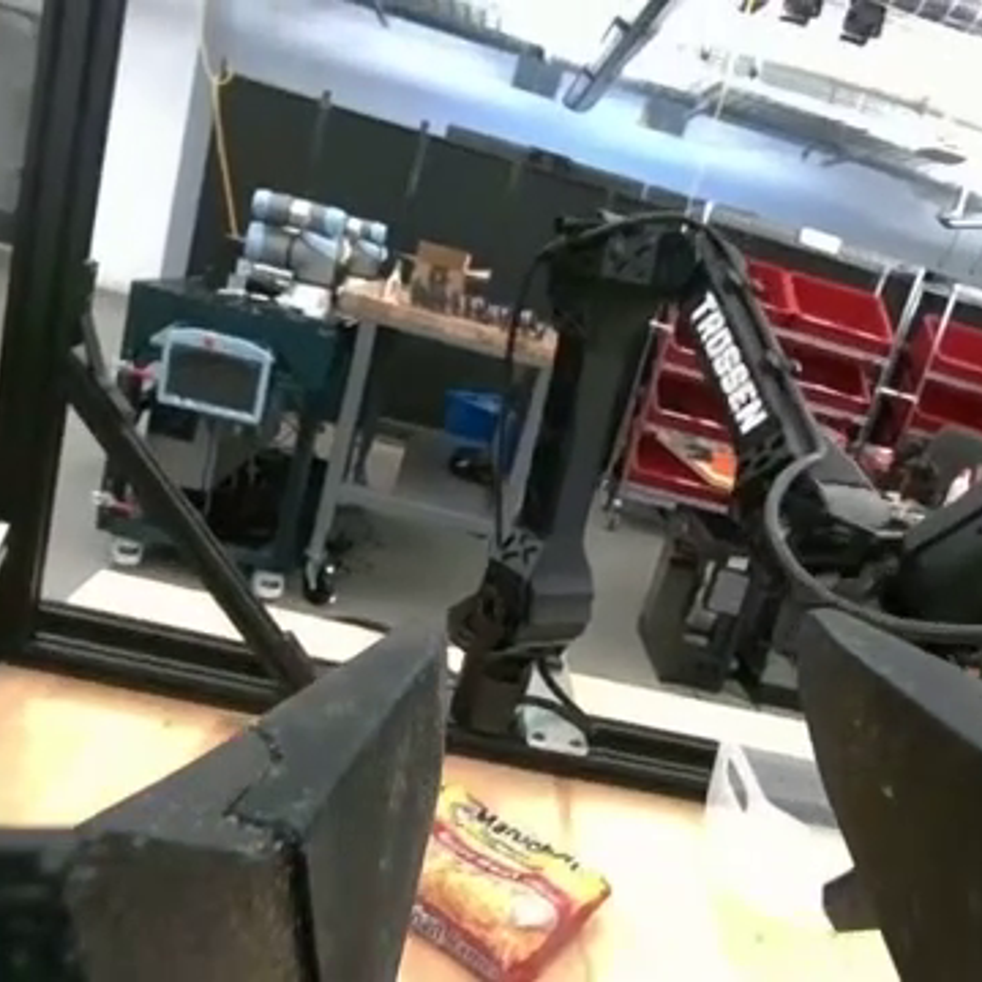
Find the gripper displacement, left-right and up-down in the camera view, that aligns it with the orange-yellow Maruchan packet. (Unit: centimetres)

2 centimeters left; 32 centimeters down

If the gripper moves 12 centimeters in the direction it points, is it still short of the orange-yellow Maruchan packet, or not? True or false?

true

